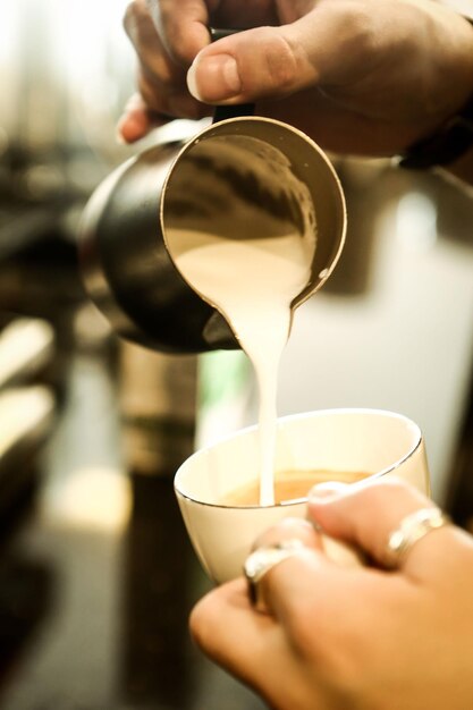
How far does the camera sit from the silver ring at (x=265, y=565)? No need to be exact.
0.48m from the camera.

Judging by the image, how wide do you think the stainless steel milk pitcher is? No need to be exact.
It measures about 0.08m.

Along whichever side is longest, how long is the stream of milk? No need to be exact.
0.10m end to end.

